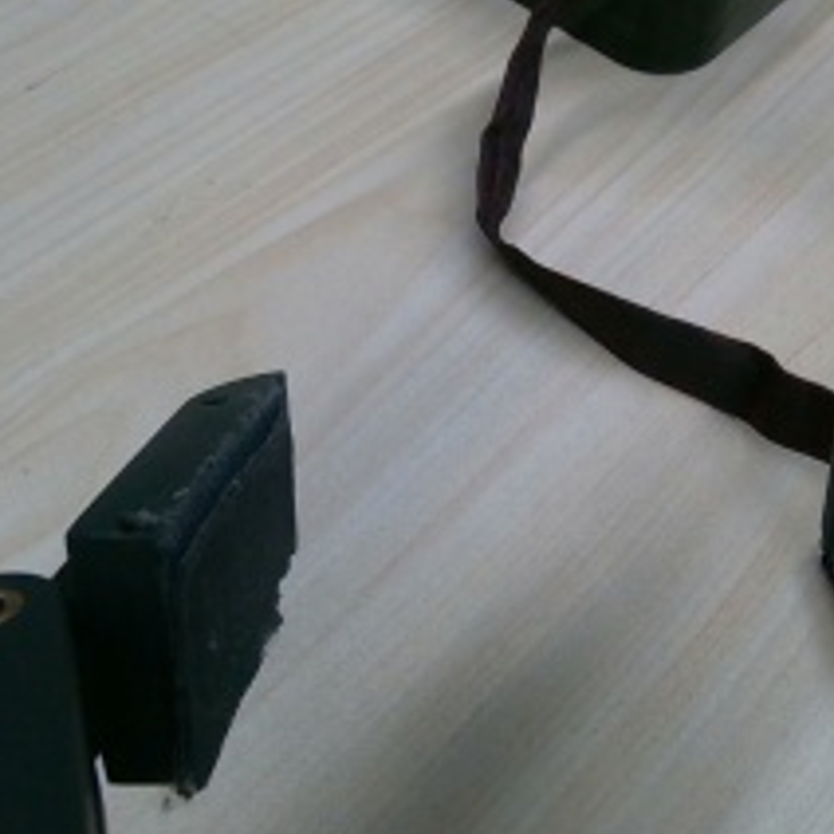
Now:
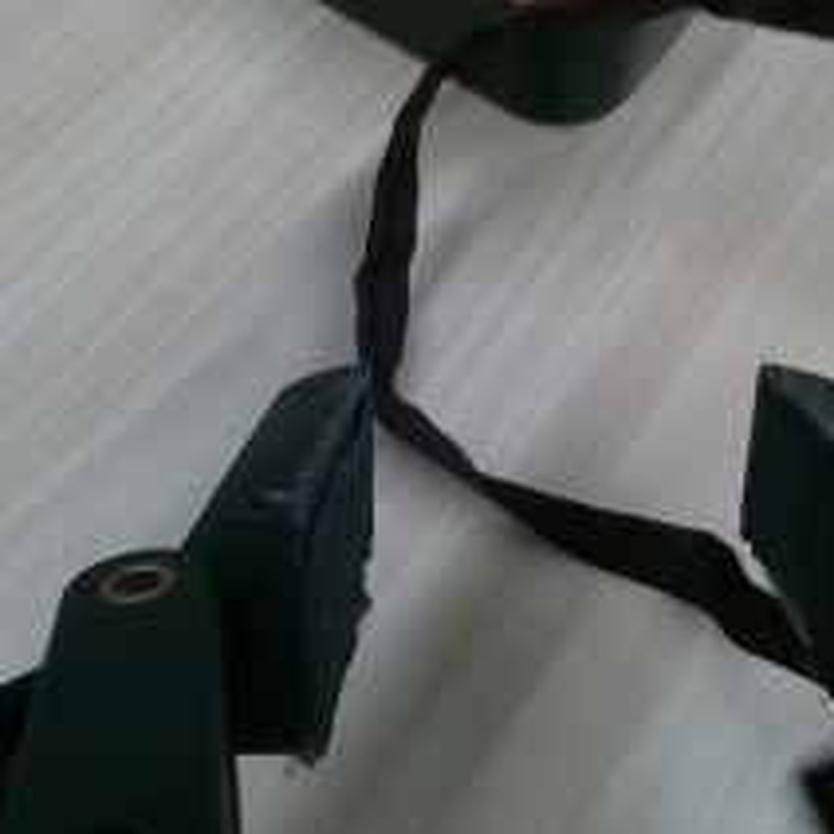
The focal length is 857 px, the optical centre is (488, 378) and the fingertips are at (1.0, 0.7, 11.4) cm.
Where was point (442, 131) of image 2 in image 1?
[559, 66]
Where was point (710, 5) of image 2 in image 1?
out of view
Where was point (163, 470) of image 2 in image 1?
[303, 272]
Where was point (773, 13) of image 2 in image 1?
out of view
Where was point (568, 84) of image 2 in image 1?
[661, 28]
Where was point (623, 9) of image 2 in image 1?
out of view
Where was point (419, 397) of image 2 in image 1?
[521, 241]
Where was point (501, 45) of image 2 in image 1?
out of view
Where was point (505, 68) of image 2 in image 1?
[613, 19]
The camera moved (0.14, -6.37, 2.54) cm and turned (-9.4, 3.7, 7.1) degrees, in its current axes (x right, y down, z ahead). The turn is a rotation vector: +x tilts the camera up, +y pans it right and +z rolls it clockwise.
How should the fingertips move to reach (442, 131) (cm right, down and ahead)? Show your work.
In image 1: (559, 66)
Lens distortion: small
Corrected for the turn = (559, 66) rotated by (9.4, -3.7, -7.1) degrees = (456, -107)
Parallax in y = -107 - 131 = -238 px
Pixels from centre = -107 - 378 = -485 px
Depth = (focal length * move down - pixels from centre * move ahead) / parallax = (857 * (-6.37) - (-485) * 2.54) / (-238) = (-5459.09 - (-1231.9)) / (-238) = -4227.19 / (-238) = 17.8 cm
Right of the camera = (x - centre x) * depth / focal length = (442 - 488) * 17.8 / 857 = -1.0 cm
Down from the camera = (y - centre y) * depth / focal length = (131 - 378) * 17.8 / 857 = -5.1 cm
Offset = (right, down, depth) - fingertips = (-1.0, -5.1, 17.8) - (1.0, 0.7, 11.4) = (-2.0, -5.8, 6.4) cm
Would the fingertips close on that exact spot? no
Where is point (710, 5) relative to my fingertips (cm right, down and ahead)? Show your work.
In image 1: out of view, so can't triangulate
Depth by eye ≈ 14.7 cm
Right of the camera = (x - centre x) * depth / focal length = (710 - 488) * 14.7 / 857 = 3.8 cm
Down from the camera = (y - centre y) * depth / focal length = (5 - 378) * 14.7 / 857 = -6.4 cm
Offset = (right, down, depth) - fingertips = (3.8, -6.4, 14.7) - (1.0, 0.7, 11.4) = (2.8, -7.1, 3.3) cm
Would the fingertips close on that exact spot? no
